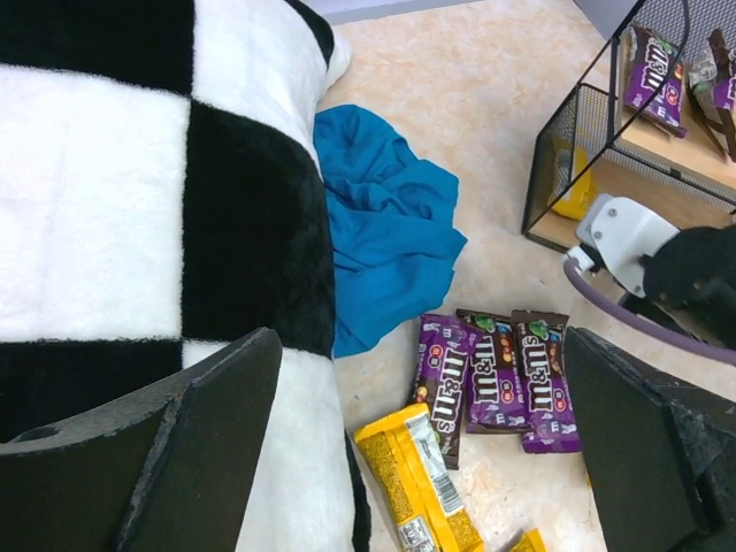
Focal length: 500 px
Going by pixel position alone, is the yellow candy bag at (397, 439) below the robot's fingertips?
yes
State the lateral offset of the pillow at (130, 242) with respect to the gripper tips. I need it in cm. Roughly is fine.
left by 14 cm
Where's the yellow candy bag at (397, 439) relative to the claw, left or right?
left
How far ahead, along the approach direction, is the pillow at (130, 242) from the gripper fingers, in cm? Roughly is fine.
9 cm
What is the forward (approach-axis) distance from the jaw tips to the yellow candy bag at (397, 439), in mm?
77 mm
